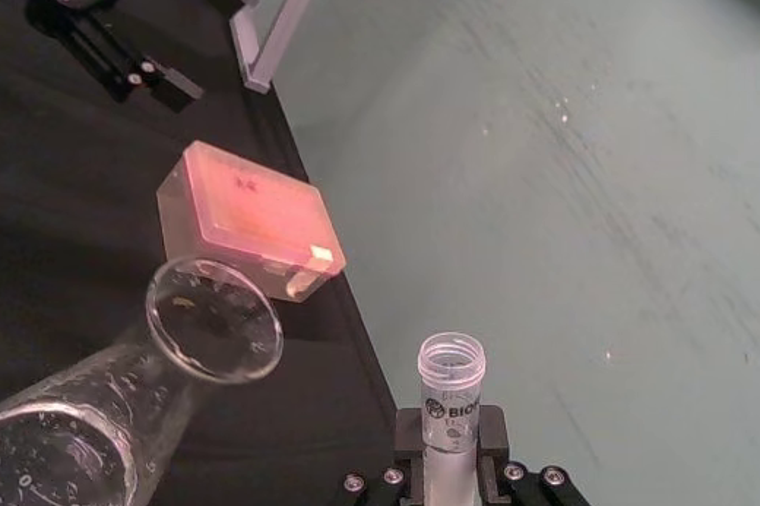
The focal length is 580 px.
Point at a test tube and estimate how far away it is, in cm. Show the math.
Position in the image: (446, 397)
Endpoints: (423, 437), (477, 437)
Span in the image = 477 - 423 = 54 px
Actual span: about 1.4 cm
Distance from the camera = focal length * actual span / span in the image = 580 * 1.4 / 54 = 15.0 cm
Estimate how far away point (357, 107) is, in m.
1.08
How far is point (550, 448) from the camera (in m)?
0.73
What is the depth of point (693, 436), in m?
0.63
